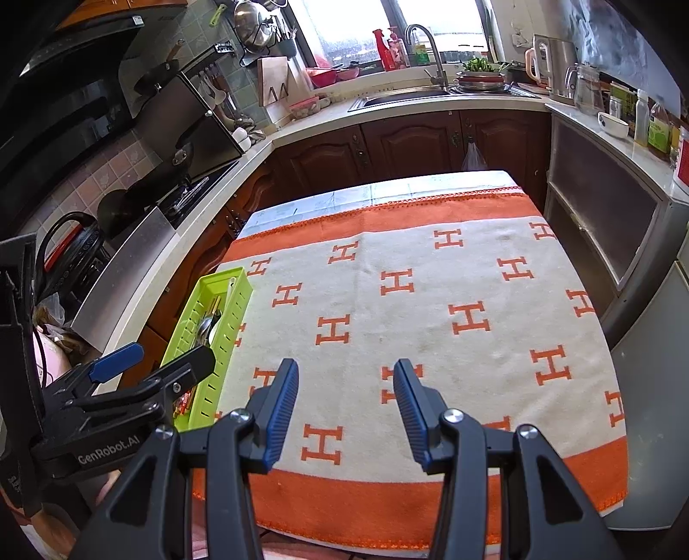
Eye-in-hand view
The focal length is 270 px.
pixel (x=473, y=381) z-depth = 245 millimetres
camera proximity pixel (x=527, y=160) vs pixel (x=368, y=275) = pixel (x=368, y=275)
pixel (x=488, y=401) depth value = 226 millimetres
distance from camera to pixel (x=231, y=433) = 68 millimetres
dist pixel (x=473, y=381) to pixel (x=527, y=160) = 981 millimetres
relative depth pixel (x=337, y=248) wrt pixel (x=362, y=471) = 230 millimetres
